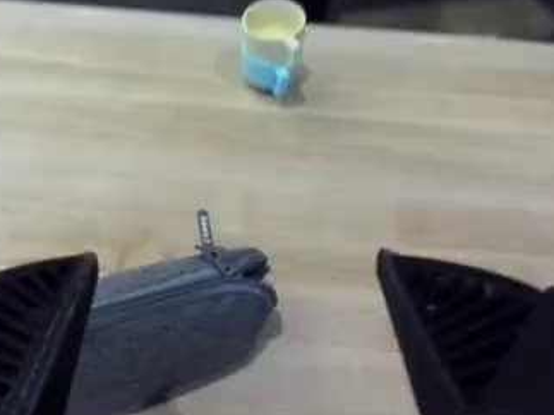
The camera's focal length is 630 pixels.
Roughly how far is the point at x=66, y=177 from the point at x=484, y=45 in the actual scene? A rough figure will do.
Answer:
Best guess: 45 cm.
Roughly how far is the point at x=422, y=57 from the point at x=227, y=107 in the actual scene? A rough figure will do.
Answer:
Best guess: 22 cm.
Roughly how far is the point at x=340, y=194 from the point at x=67, y=252 in the actual scene? A rough figure will do.
Answer:
Best guess: 23 cm.
Camera-to-point at x=484, y=45 range? A rough figure will do.
Answer:
Around 68 cm.
distance camera the point at x=186, y=251
A rough figure will do.
Answer:
I'd say 48 cm.
Between the point at x=67, y=252 and the point at x=422, y=57, which is further from where the shot was taken?
Answer:
The farther one is the point at x=422, y=57.
From where this photo was taken, how far away is the point at x=340, y=194? A rough figure will do.
Answer:
The depth is 54 cm.
What's the depth to the point at x=66, y=177? A rough figure will do.
Answer:
The camera is 51 cm from the point at x=66, y=177.
